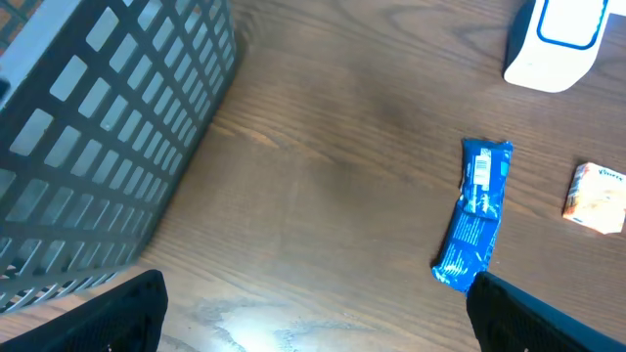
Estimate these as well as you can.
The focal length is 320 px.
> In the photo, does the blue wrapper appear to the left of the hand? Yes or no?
no
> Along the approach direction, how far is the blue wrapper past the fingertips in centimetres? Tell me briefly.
Still 24.5 centimetres.
